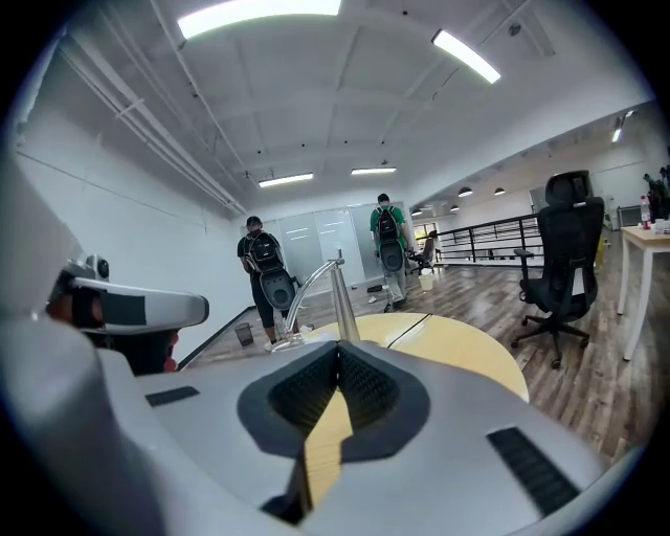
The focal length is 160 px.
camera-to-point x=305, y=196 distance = 4.54 m.
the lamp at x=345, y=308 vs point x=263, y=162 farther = Point x=263, y=162.
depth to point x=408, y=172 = 4.52 m.
